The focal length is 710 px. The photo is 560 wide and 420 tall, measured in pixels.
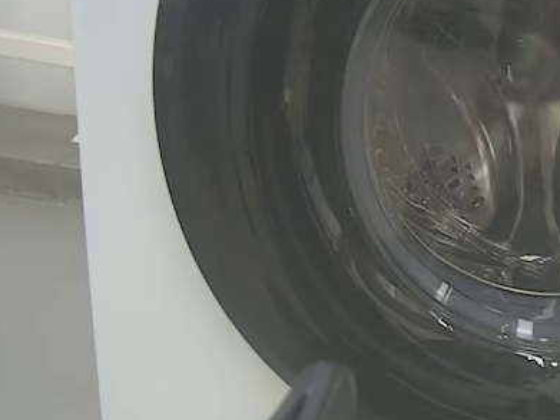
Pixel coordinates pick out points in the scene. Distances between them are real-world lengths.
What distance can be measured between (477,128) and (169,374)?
266 millimetres

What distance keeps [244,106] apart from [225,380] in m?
0.202

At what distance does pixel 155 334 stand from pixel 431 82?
0.803 ft

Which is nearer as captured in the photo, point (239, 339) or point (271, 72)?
point (271, 72)

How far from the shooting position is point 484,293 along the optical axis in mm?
486

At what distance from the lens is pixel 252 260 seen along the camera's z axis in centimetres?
44.5

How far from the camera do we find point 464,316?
481 mm

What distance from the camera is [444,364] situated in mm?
461

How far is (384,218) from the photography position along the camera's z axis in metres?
0.461

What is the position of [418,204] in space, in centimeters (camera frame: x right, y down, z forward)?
(8.7, -0.4, 46.8)

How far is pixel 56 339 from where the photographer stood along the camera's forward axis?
98.9 cm

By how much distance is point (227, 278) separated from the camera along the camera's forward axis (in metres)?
0.452

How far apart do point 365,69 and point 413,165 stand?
0.234ft

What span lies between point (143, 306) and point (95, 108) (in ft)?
0.423

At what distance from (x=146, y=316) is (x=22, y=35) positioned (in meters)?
0.947

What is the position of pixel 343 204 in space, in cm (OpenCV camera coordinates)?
(3.7, -0.4, 44.9)

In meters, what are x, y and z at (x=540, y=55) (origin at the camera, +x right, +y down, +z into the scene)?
(0.155, -0.098, 0.423)

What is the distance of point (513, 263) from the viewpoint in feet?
1.585

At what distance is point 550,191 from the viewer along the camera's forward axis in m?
0.462
